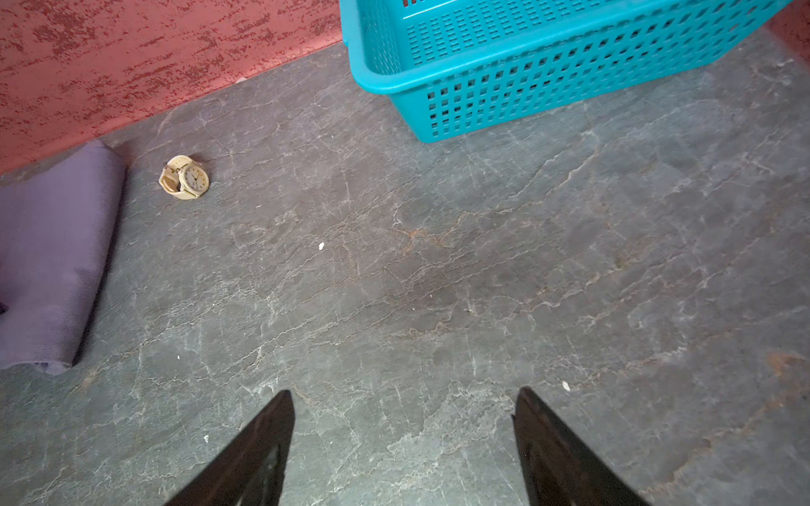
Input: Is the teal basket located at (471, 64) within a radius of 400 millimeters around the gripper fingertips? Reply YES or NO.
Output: YES
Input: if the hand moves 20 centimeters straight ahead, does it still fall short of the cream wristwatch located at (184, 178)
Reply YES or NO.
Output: YES
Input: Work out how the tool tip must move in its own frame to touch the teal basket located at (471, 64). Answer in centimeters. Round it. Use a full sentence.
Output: Using the gripper's own axes, the move from the fingertips to the teal basket located at (471, 64) is 5 centimeters right, 10 centimeters up and 15 centimeters forward.
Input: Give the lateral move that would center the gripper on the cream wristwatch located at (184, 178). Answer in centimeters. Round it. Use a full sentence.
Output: I need to move sideways to line up with the cream wristwatch located at (184, 178), and the move is 24 centimeters left.
